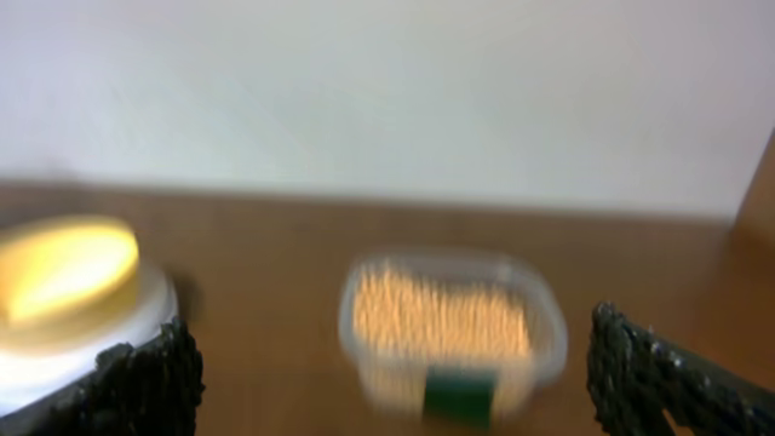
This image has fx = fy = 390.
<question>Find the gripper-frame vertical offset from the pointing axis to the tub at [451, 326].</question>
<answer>down: 13.0 cm</answer>
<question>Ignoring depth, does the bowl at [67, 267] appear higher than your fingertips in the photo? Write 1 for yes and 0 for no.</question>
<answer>1</answer>
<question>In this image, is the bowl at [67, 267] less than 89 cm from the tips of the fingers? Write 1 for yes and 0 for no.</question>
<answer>1</answer>
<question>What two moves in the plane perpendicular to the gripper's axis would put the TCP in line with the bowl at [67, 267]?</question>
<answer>left: 27.3 cm; down: 10.7 cm</answer>
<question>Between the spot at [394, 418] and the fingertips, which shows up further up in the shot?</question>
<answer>the fingertips</answer>
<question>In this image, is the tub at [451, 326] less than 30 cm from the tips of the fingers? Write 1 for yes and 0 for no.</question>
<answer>1</answer>
